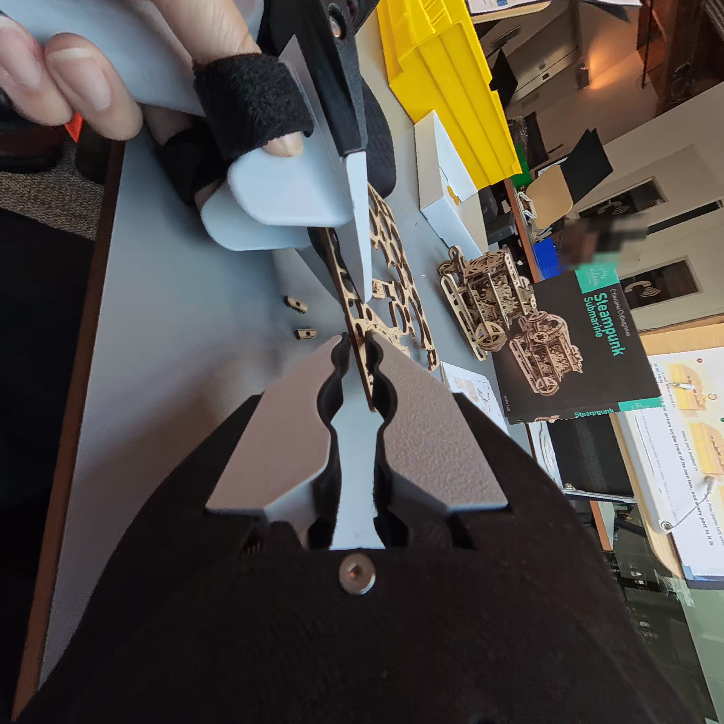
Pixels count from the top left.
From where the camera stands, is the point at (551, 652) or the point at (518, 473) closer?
The point at (551, 652).
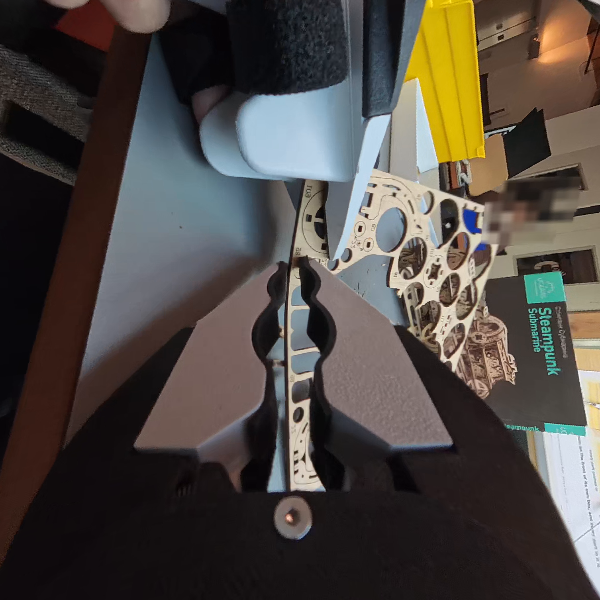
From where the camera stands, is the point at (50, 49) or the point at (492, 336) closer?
The point at (492, 336).
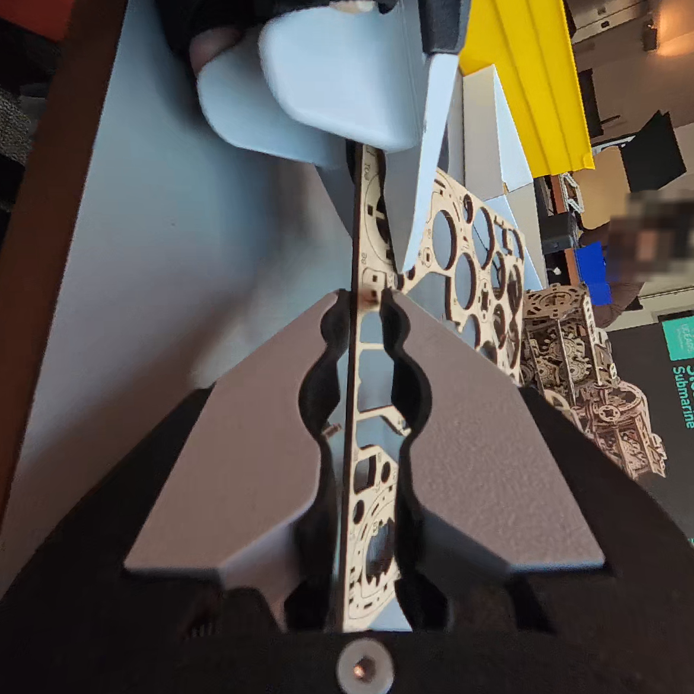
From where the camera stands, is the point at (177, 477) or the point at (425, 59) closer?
The point at (177, 477).
